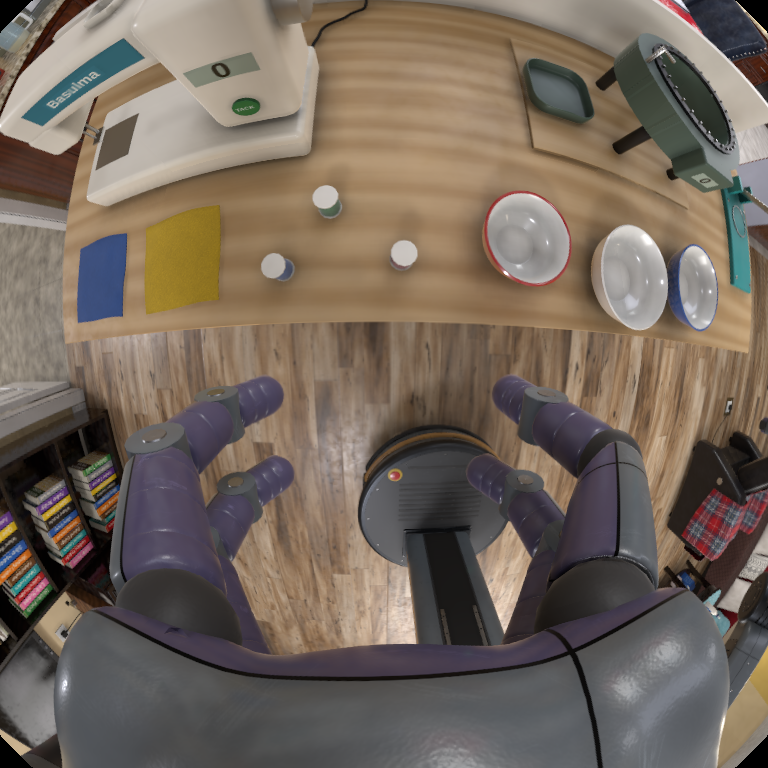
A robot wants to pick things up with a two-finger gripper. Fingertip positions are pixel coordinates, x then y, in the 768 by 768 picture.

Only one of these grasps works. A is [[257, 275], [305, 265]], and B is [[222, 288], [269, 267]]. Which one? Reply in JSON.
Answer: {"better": "A", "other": "finger_hits_object"}

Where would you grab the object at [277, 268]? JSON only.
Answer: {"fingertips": [[272, 287], [289, 250]]}

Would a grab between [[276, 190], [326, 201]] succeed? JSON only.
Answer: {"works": false, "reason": "finger_hits_object"}

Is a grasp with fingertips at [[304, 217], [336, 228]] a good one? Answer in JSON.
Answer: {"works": false, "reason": "slips"}

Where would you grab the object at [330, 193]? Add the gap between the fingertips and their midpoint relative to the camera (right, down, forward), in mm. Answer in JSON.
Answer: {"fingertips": [[310, 214], [347, 197]], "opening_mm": 50, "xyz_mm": [-67, -219, 339]}

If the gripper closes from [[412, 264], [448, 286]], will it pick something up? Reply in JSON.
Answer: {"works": false, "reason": "finger_hits_object"}

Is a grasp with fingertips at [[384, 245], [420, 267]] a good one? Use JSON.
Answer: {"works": true}

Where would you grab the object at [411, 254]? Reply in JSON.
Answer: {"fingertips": [[382, 249], [420, 266]]}

